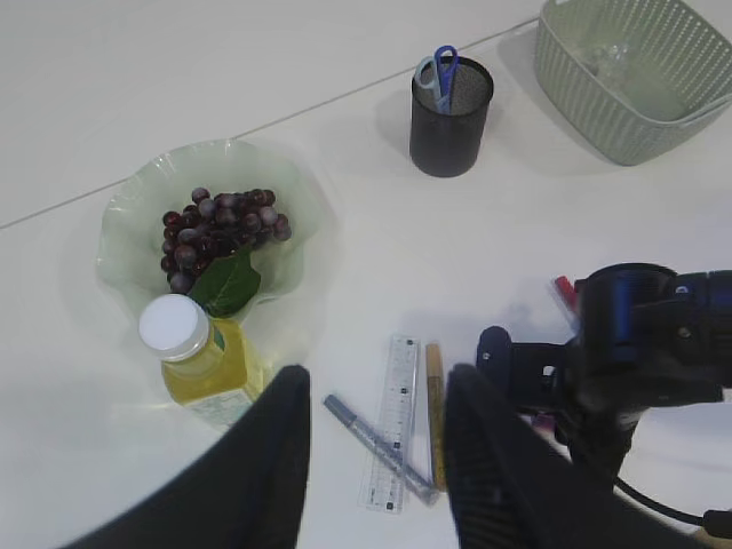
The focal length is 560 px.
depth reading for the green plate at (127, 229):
0.58 metres
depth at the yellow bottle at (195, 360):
0.37 metres
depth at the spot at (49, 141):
0.69 metres
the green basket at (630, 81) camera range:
0.68 metres
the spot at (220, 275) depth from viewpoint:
0.51 metres
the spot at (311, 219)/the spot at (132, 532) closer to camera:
the spot at (132, 532)
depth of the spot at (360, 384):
0.54 metres
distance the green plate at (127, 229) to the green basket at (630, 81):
0.60 metres
